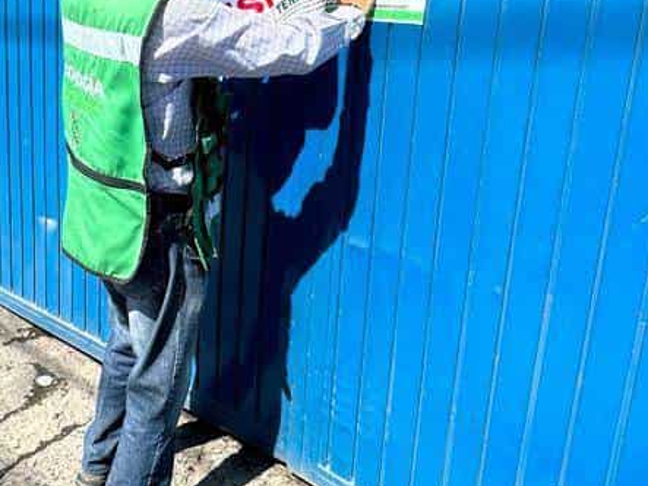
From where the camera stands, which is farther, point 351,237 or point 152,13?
point 351,237

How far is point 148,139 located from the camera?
1.64 metres

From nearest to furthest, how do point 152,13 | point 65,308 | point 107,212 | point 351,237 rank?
point 152,13, point 107,212, point 351,237, point 65,308

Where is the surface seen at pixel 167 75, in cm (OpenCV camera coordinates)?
(-37, -39, 156)

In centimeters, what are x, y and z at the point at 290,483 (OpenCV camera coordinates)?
(-13, 82, 254)

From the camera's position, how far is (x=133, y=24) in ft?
4.85

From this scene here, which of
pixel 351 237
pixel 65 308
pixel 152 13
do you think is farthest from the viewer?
pixel 65 308

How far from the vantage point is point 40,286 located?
3.27 metres

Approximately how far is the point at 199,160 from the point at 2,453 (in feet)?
4.90

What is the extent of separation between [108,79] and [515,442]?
1.40 meters

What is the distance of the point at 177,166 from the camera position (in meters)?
1.73

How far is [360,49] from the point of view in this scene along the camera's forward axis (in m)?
1.92

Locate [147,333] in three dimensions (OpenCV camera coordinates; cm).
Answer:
(-49, 24, 190)

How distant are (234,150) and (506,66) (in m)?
0.97

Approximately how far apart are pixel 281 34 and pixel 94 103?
1.67ft

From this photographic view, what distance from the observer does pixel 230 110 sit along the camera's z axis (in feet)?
7.27

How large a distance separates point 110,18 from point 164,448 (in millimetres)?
1199

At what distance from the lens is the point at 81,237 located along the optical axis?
5.99 ft

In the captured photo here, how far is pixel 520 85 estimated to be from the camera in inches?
65.6

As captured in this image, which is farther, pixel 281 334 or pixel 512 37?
pixel 281 334

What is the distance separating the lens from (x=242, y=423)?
2.65 metres

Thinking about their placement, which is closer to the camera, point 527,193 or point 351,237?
point 527,193

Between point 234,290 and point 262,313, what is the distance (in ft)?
0.44
